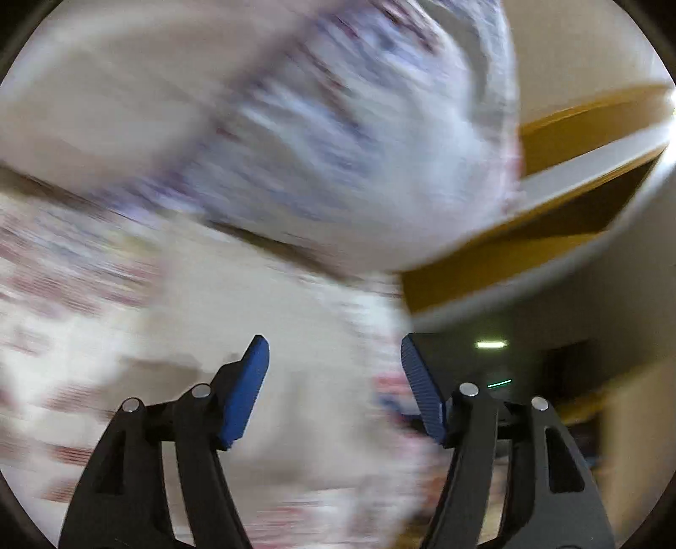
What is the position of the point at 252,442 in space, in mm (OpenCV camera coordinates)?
(-67, 130, 167)

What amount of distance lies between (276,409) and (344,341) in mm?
150

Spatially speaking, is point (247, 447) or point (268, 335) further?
point (268, 335)

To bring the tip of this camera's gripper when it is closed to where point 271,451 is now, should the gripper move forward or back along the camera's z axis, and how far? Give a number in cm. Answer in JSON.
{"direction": "forward", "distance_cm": 4.7}

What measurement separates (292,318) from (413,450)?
0.268m

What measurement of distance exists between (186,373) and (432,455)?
0.338 m

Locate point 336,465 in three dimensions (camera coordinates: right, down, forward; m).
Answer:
(-0.001, 0.202, 0.226)

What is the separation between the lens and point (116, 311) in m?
0.120

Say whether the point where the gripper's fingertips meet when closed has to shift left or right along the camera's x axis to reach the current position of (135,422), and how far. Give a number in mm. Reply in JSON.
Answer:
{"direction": "left", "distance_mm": 63}

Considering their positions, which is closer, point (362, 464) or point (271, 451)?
point (271, 451)

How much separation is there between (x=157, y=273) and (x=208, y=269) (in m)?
0.050

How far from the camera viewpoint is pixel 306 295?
0.304 m

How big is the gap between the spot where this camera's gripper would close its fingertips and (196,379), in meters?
0.108

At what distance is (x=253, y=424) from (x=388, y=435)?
0.762ft

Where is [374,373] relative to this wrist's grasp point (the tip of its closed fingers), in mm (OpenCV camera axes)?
(56, 111, 241)

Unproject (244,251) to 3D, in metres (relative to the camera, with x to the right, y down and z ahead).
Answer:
(-0.092, -0.026, 0.244)

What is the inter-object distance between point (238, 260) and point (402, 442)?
329mm

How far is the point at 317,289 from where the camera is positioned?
32.8 centimetres

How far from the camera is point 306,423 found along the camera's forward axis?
0.729 ft

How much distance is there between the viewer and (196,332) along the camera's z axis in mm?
169

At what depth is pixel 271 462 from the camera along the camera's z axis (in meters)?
0.171

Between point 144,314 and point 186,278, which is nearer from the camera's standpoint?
point 144,314

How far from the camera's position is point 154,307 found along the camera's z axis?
146 mm

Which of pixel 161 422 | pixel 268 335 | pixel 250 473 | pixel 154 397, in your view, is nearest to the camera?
pixel 161 422

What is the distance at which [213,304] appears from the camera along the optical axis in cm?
19.2

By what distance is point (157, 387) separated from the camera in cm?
12.6

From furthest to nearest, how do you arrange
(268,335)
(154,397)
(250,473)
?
(268,335)
(250,473)
(154,397)
